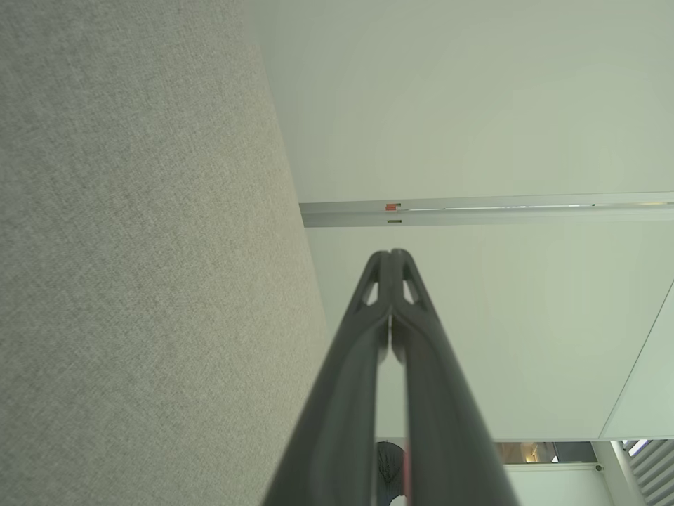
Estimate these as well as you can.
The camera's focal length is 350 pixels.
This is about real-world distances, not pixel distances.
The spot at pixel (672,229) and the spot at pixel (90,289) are 1.021 m apart.
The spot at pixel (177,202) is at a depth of 0.232 m.
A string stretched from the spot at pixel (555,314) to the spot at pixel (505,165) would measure 0.462 m.
